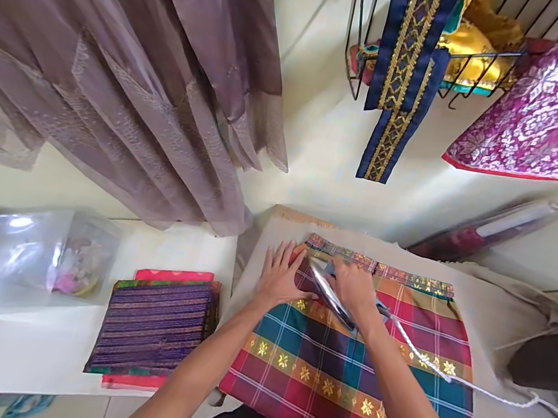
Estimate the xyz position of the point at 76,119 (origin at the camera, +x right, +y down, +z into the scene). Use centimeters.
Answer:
(-37.2, -16.5, 44.0)

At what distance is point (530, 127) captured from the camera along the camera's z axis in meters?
0.303

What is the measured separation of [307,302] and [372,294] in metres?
0.172

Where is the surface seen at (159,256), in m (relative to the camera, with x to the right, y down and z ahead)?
(-0.402, 0.161, 0.803)

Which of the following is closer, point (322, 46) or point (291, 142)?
point (322, 46)

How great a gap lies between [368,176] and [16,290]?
121.6 cm

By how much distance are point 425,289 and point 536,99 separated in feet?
1.544

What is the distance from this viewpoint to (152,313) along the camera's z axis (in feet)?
2.173

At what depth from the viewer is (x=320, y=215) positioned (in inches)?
30.52

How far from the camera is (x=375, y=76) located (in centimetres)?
24.0

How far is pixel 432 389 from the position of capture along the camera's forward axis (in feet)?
1.669

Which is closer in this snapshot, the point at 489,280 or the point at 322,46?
the point at 322,46

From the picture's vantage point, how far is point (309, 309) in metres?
0.589

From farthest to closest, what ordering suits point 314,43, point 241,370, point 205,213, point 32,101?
point 205,213 > point 241,370 > point 32,101 > point 314,43

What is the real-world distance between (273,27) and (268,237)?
1.621 feet

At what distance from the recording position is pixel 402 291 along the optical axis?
606 mm

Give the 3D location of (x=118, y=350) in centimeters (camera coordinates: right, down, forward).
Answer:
(-41.1, 36.2, 61.1)

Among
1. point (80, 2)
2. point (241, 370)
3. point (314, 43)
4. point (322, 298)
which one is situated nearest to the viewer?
point (80, 2)

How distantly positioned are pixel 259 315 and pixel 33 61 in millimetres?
565

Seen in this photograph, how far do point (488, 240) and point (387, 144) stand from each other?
2.206 feet

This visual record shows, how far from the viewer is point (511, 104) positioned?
11.07 inches

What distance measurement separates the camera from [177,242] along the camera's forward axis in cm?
82.1

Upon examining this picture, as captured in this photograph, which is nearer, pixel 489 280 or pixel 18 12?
pixel 18 12
